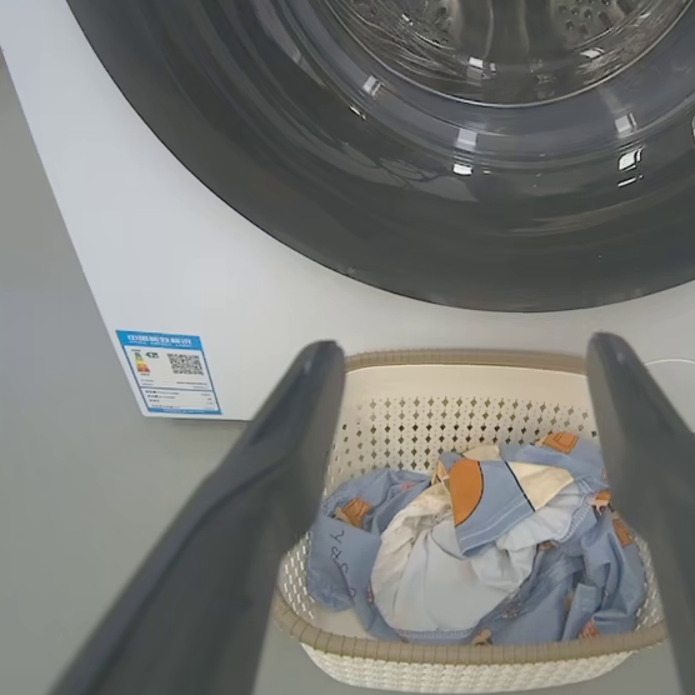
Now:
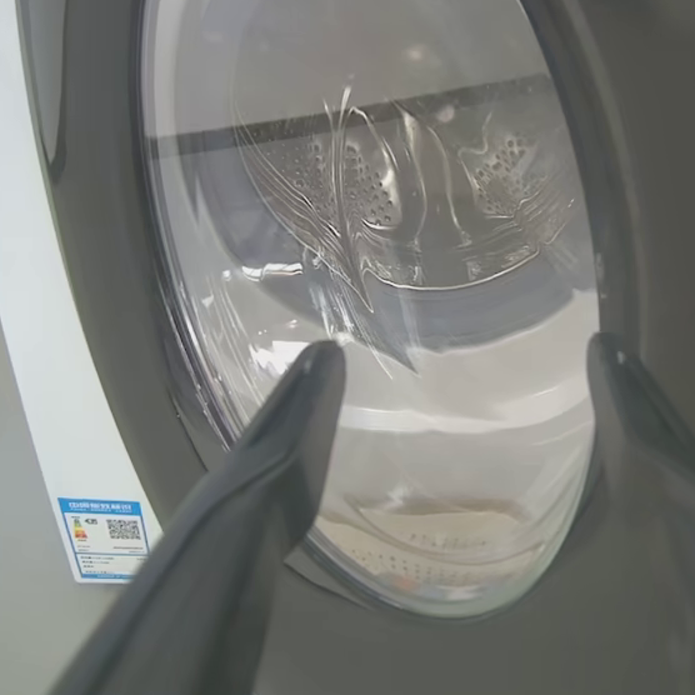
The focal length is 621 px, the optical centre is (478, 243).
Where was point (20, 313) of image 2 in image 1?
[51, 129]
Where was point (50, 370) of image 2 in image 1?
[92, 195]
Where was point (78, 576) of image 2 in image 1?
[145, 410]
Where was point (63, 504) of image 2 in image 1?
[122, 337]
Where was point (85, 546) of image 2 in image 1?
[149, 381]
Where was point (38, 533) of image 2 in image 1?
[103, 367]
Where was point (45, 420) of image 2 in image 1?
[93, 250]
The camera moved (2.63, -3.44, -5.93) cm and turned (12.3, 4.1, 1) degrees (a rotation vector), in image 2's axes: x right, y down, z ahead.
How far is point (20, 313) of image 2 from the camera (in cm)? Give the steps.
Match in image 1: (51, 129)
Lens distortion: too large to triangulate
Estimated depth: about 41.8 cm
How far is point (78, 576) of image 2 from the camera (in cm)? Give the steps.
Match in image 1: (145, 410)
Lens distortion: too large to triangulate
Estimated depth: about 54.2 cm
